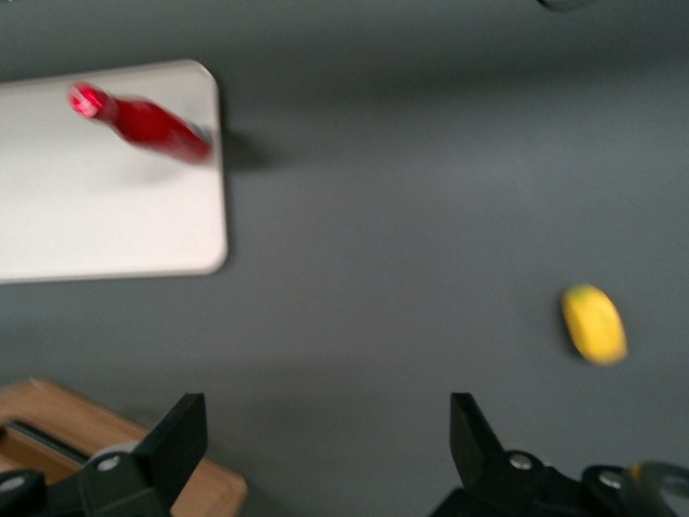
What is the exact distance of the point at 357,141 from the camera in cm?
50.2

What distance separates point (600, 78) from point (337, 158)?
313mm

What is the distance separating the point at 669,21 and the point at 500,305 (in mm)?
365

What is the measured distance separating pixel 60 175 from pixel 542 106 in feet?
2.011

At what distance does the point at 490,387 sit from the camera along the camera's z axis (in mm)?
498

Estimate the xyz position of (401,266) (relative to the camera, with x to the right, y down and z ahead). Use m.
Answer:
(0.062, 0.009, 0.503)

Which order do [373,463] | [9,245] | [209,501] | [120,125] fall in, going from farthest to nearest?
[9,245], [373,463], [209,501], [120,125]

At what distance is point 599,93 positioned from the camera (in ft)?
1.535

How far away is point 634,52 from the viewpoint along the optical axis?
462 millimetres

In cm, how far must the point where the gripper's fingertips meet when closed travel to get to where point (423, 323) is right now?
36.4

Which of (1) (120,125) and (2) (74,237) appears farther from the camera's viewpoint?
(2) (74,237)

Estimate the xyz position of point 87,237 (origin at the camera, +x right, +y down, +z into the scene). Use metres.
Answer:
(-0.347, -0.029, 0.546)

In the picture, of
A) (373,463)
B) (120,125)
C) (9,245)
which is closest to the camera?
(120,125)

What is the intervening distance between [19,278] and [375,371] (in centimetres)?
49.6

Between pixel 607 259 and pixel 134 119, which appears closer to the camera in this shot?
pixel 134 119

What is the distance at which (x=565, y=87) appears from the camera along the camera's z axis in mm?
472

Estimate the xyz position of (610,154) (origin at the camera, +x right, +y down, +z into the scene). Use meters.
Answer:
(0.298, -0.119, 0.469)

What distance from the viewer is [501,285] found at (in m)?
0.491

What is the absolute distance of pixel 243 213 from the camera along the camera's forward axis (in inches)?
20.57

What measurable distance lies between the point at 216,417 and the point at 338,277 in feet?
0.807

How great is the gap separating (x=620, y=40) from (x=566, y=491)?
54.2cm

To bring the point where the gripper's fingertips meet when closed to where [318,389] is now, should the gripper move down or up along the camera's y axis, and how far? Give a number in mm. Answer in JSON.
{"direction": "down", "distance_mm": 111}

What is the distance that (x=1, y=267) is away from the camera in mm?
563

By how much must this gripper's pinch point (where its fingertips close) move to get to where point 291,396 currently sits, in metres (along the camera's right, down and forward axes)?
(-0.064, 0.122, 0.373)

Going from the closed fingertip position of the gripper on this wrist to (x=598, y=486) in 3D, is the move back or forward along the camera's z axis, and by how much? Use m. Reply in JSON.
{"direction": "back", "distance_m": 0.070}

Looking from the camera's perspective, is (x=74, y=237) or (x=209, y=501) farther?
(x=74, y=237)

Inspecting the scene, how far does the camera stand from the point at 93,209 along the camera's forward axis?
1.781 ft
